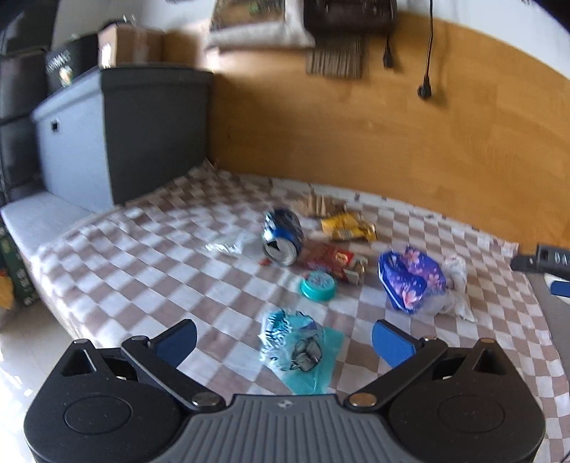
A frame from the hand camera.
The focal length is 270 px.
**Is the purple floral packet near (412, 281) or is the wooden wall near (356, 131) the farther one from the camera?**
the wooden wall

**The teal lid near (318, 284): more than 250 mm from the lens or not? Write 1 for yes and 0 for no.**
1

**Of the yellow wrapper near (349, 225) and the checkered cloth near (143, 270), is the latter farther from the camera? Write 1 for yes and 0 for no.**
0

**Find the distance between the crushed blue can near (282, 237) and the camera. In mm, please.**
386 mm

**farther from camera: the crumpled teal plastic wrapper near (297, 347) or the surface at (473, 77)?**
the surface at (473, 77)

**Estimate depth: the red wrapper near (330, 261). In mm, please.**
405 mm

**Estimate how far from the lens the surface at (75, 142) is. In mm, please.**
480 mm

